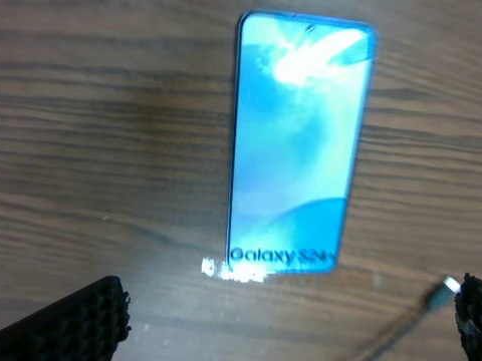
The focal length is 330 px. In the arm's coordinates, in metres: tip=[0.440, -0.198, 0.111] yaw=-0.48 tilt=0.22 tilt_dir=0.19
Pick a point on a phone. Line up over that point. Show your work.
Phone: at (305, 53)
Where the gripper would land: (251, 181)
Gap right in the image ≈ 0.031 m
Gap up in the image ≈ 0.073 m
Image right, in the arm's axes = (cos(yaw), sin(yaw)) = (cos(-0.48), sin(-0.48)) = (0.887, -0.462)
Image up, in the arm's axes = (-sin(yaw), cos(yaw)) = (0.462, 0.887)
Move = gap right × image right + gap up × image up = 0.031 × (0.887, -0.462) + 0.073 × (0.462, 0.887) = (0.061, 0.050) m
New position = tip + move = (0.440, -0.198) + (0.061, 0.050) = (0.501, -0.148) m
Distance to move = √(0.061² + 0.050²) = 0.079 m
Lined up to begin with (within 0.02 m)? 0.079 ≥ 0.02, so no
